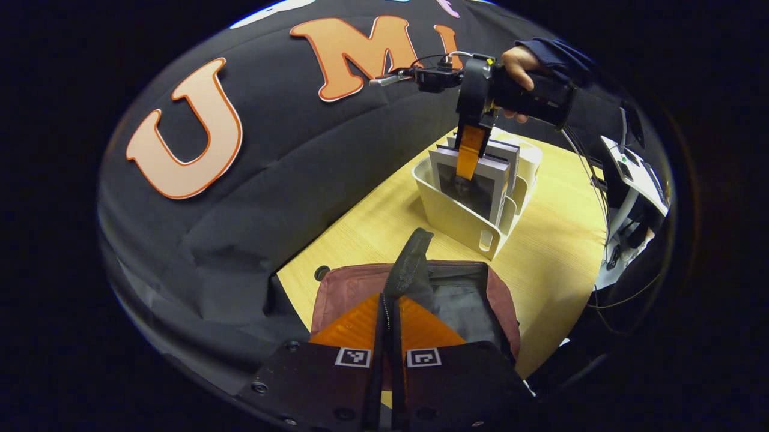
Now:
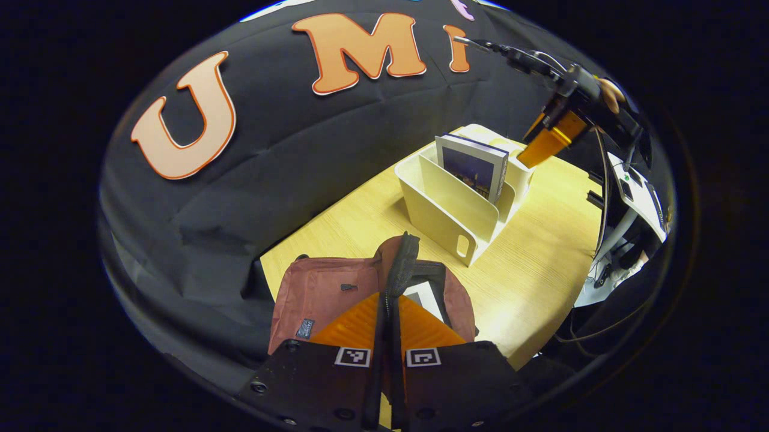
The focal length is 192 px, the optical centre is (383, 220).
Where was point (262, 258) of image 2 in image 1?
[279, 273]
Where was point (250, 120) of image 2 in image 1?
[257, 131]
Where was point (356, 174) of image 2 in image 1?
[367, 180]
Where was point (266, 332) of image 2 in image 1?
hidden
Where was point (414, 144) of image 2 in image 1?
[418, 146]
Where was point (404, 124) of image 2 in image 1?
[409, 127]
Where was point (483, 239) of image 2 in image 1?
[503, 232]
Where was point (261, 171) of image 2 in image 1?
[272, 184]
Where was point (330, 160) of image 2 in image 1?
[341, 168]
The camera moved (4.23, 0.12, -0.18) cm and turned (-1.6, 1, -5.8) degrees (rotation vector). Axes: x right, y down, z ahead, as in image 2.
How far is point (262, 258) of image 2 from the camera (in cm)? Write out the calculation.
In image 1: (279, 273)
Lens distortion: too large to triangulate
Depth by eye: about 58.4 cm
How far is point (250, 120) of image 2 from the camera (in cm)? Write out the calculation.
In image 1: (257, 131)
Lens distortion: too large to triangulate
Depth by eye: about 28.0 cm
